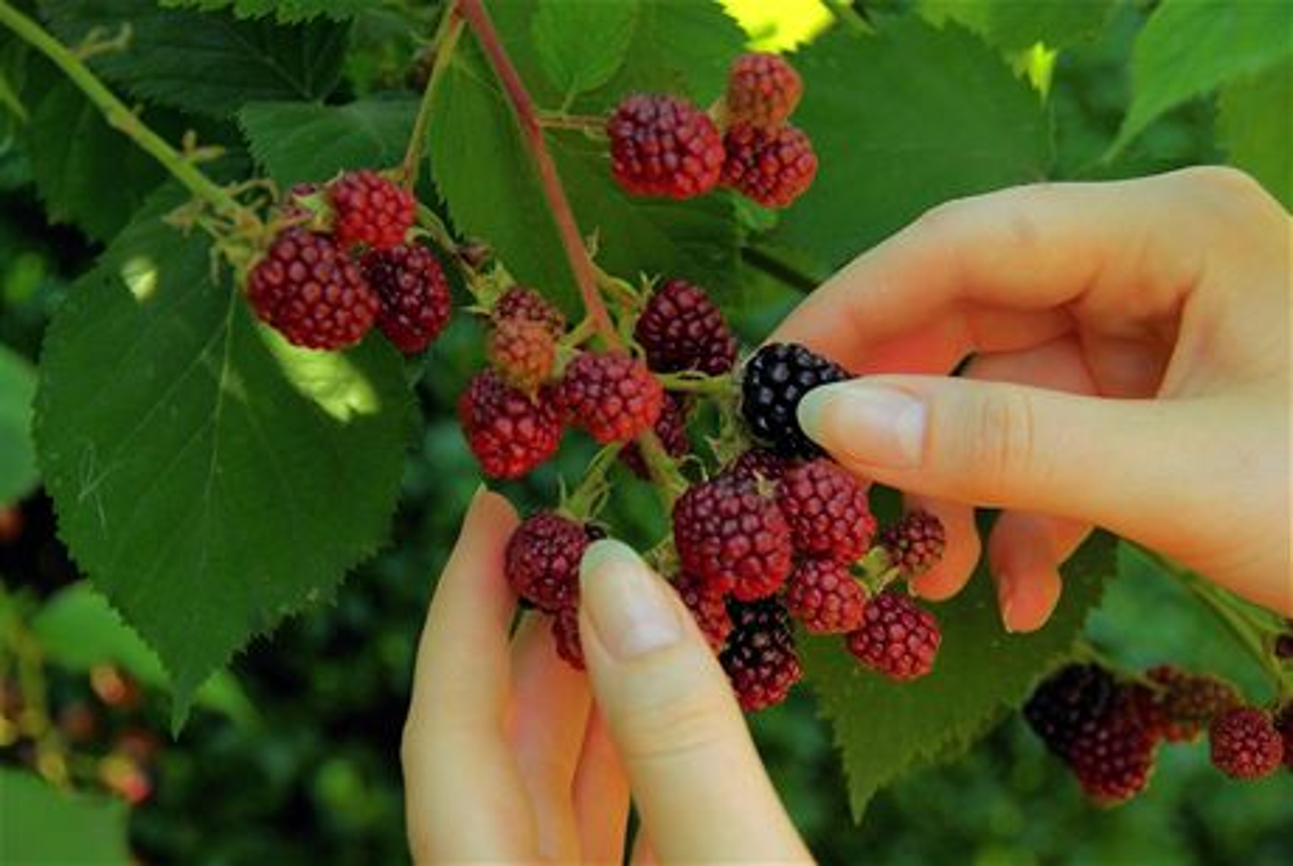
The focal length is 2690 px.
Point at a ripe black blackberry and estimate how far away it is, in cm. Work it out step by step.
Location: (782, 395)
Edges: (777, 451), (794, 344)
Span in pixels = √((794 - 777)² + (451 - 344)²) = 108 px
True span ≈ 1.7 cm
Distance from the camera = focal length · true span / span in pixels = 2690 · 1.7 / 108 = 42.3 cm
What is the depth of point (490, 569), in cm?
45.4
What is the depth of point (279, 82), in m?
0.535
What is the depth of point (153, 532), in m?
0.466
